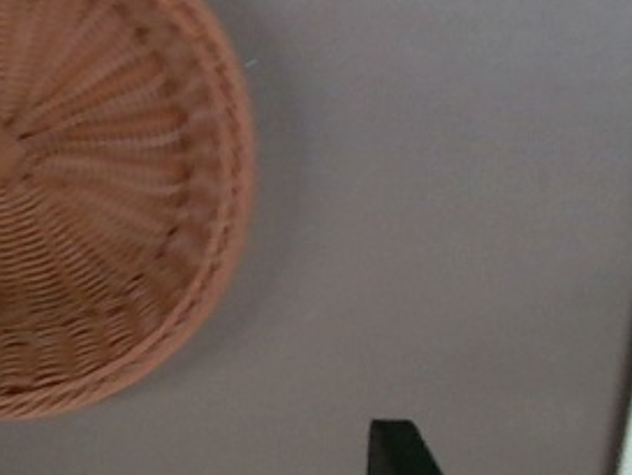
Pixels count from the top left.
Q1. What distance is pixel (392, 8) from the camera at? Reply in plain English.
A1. Pixel (392, 8) sits 519 millimetres from the camera.

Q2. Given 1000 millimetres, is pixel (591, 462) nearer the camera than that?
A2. yes

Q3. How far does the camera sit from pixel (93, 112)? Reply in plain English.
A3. The distance from the camera to pixel (93, 112) comes out to 501 millimetres.

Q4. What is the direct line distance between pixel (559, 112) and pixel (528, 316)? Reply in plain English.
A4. The 3D distance between pixel (559, 112) and pixel (528, 316) comes to 123 millimetres.

